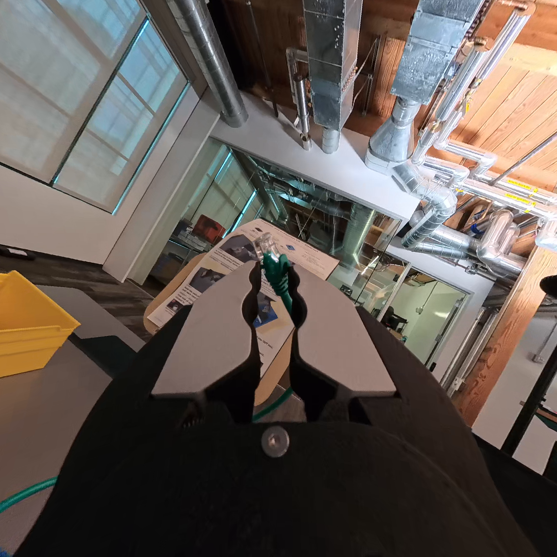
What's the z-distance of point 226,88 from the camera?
It's 272.1 centimetres away.
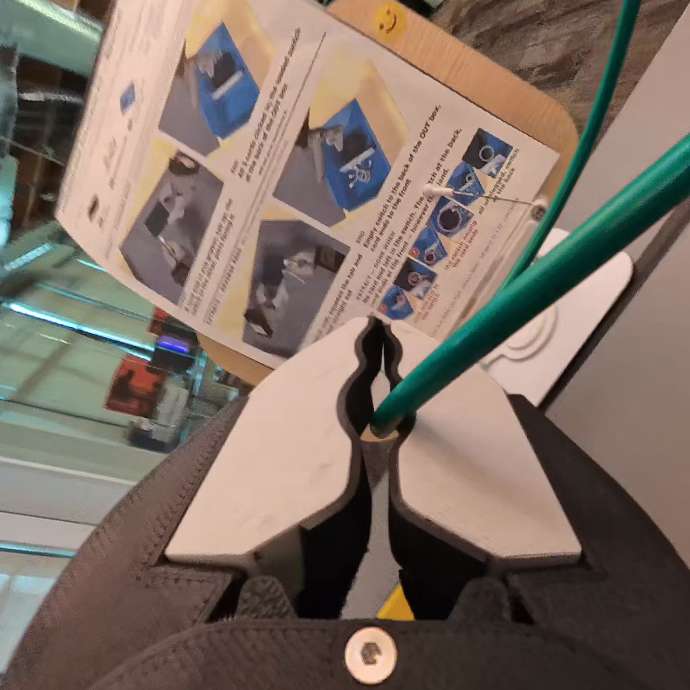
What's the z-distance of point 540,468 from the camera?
It's 7.5 centimetres away.
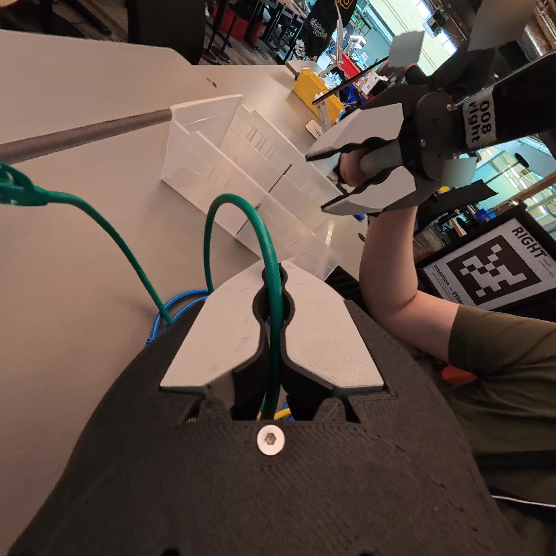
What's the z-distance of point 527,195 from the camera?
It's 492.5 centimetres away.
